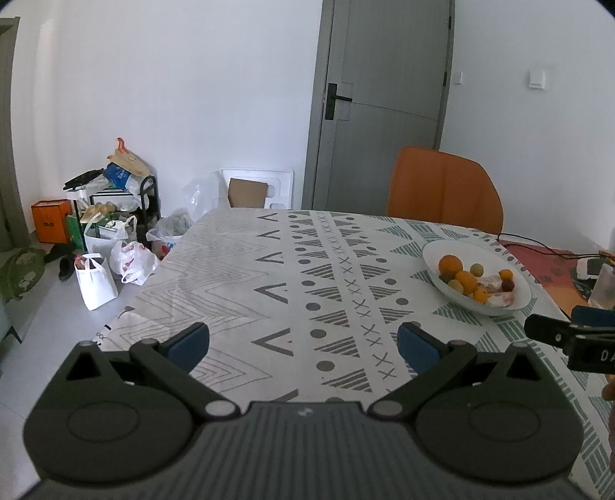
[request] Along the viewing direction, how far away is the point at <117, 271>? In m, please.
[reply] Maybe 1.37 metres.
[request] ok so the point at <471, 99> and the point at <215, 335>, which one is further away from the camera in this shot
[reply] It's the point at <471, 99>.
[request] What is the depth value of the point at <92, 230>? In m, please.
[reply] About 1.41 metres from the camera.
[request] Which is the more faraway one, the point at <441, 113> or the point at <235, 246>?
[reply] The farther one is the point at <441, 113>.
[request] what depth is the point at <271, 169> at
In m, please.
[reply] Estimated at 1.74 metres.
[request] How far apart, point to point, are the point at <441, 113> and the point at <92, 230>? In m, please.
[reply] It's about 2.37 metres.
